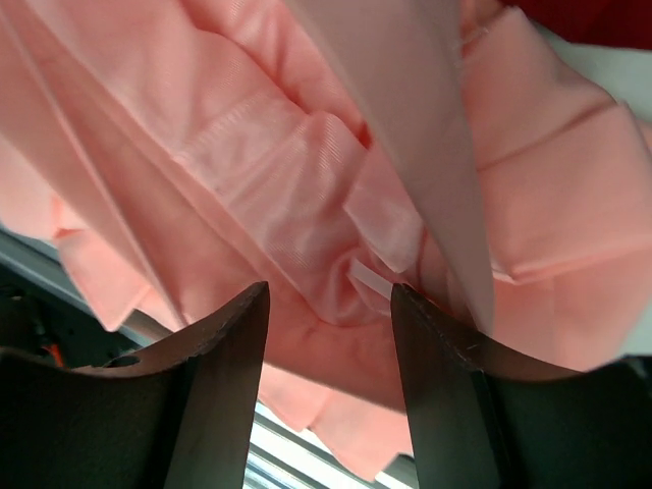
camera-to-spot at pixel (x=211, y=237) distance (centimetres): 18.1
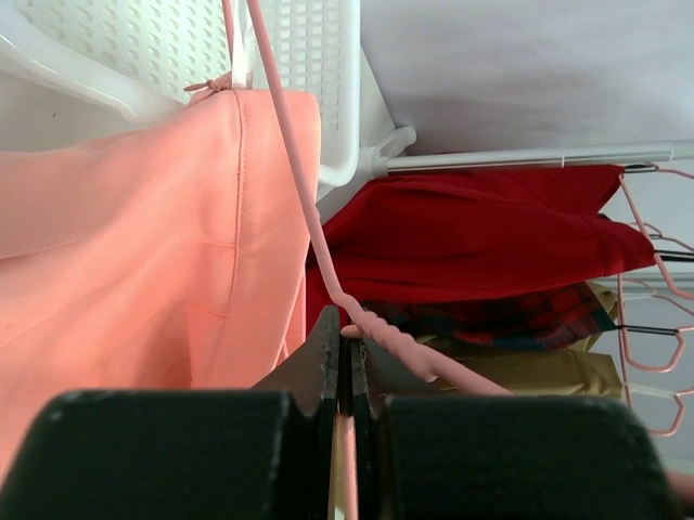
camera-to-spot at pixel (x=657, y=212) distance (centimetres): 68.4
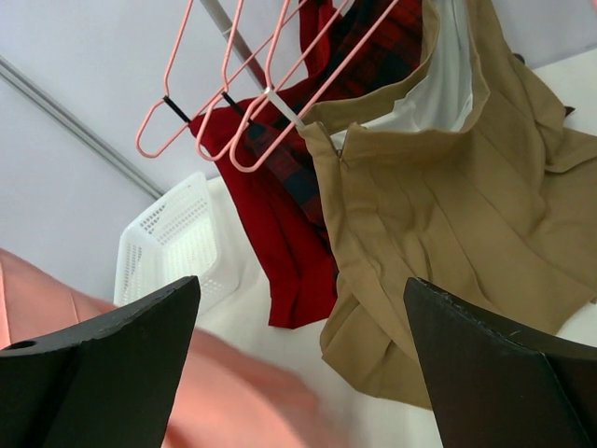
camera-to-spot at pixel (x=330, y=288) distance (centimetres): 58.6
